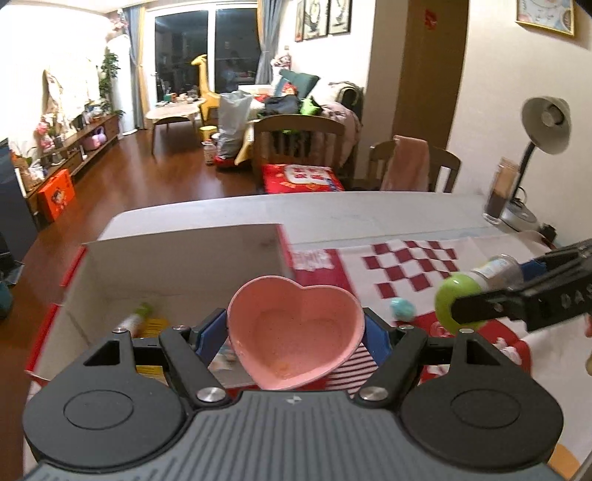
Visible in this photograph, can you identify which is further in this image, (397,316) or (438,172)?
(438,172)

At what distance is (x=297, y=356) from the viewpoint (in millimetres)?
139

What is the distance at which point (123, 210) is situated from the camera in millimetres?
1922

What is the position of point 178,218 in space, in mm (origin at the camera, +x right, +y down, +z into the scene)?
(-238, -59, 543)

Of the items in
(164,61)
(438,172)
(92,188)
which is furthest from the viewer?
(164,61)

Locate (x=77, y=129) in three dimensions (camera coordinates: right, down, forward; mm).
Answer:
(-2675, -1460, 2432)

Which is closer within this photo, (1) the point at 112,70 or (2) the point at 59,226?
(2) the point at 59,226

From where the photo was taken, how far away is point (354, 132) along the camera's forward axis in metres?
1.85

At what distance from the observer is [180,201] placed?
2.06 meters

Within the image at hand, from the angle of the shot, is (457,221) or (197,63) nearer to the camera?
(457,221)

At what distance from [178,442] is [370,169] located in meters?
1.09

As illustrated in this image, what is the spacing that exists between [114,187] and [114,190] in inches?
2.99

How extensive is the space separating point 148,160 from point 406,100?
2734 mm

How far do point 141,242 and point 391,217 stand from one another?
49.5 cm

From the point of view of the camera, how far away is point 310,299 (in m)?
0.15

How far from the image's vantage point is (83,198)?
207.3cm

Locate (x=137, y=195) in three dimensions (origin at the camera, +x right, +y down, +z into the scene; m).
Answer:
(-1.354, -0.451, 2.119)

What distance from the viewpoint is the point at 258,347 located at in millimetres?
141

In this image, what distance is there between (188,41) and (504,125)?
4.61 m

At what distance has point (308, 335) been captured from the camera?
148mm

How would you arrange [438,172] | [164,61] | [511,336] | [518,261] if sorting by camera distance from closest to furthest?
[511,336] < [518,261] < [438,172] < [164,61]

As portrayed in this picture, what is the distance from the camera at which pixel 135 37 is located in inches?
113.92

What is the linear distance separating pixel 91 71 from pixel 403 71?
3850 millimetres
